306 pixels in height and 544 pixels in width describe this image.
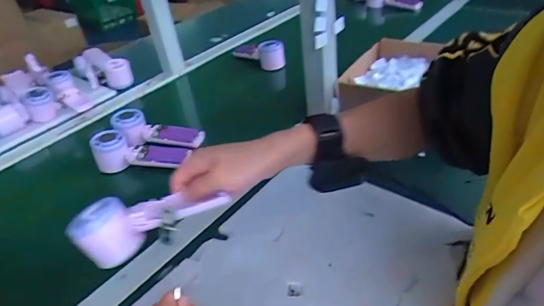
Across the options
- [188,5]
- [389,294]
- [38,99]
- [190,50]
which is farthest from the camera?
[188,5]

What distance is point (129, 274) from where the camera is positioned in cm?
47.6

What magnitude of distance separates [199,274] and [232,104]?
58.6 centimetres

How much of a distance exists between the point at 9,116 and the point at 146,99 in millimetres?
282

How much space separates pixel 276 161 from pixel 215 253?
150 mm

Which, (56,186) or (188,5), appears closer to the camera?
(56,186)

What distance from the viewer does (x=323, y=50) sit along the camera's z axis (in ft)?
2.12

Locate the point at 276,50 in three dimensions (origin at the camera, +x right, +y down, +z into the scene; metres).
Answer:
(0.010, -0.241, 0.916)

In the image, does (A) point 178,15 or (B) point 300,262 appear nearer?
(B) point 300,262

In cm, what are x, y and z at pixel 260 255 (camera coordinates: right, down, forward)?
(-1.4, 12.5, 47.2)

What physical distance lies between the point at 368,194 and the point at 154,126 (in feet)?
1.30

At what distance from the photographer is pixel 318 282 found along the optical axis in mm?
436

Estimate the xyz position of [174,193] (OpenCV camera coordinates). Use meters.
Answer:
(-0.107, 0.044, 0.428)

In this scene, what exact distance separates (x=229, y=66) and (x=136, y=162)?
45.4 centimetres

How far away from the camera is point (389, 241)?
18.50 inches

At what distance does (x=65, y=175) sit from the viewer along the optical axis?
0.84m

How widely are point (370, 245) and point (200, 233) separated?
218mm

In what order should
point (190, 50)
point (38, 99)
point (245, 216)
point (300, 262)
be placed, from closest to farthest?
point (300, 262) → point (245, 216) → point (38, 99) → point (190, 50)

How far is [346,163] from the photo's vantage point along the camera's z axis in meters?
0.44

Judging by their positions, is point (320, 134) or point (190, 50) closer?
point (320, 134)

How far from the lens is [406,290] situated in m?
0.41

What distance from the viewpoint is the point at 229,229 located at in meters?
0.50

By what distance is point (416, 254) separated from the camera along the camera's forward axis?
45.0 cm
